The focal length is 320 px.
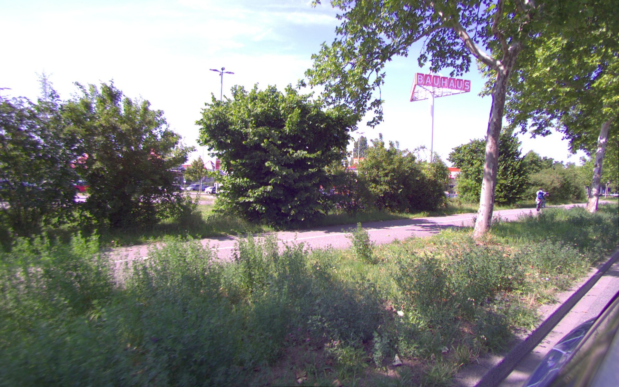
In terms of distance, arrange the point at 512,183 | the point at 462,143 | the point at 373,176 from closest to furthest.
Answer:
the point at 373,176 → the point at 512,183 → the point at 462,143

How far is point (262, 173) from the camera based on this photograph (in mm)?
11630

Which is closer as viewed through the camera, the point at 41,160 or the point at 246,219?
the point at 41,160

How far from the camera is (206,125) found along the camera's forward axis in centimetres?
1018

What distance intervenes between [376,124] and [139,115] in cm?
735

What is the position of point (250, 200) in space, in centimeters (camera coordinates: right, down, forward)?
(-182, 33, 1051)

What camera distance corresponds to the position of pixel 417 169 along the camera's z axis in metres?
17.4

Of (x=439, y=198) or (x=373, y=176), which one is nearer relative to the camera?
(x=373, y=176)

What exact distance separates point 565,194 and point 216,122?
50366 mm

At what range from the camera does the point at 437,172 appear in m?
19.8

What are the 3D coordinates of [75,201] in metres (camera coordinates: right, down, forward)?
(-6.02, 0.28, 8.40)

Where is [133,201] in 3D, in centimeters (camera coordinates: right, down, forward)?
(-523, 33, 972)

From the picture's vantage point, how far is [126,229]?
29.3 ft

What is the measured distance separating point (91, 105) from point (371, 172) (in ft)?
41.5

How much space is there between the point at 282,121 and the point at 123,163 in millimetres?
5443

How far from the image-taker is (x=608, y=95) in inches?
549

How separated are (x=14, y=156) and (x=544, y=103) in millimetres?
23621

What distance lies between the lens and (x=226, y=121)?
10.5 meters

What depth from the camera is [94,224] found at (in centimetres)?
892

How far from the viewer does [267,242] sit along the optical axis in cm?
837

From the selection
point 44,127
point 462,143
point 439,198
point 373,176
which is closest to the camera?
point 44,127

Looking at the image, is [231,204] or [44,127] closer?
[44,127]

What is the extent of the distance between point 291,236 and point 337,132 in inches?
189
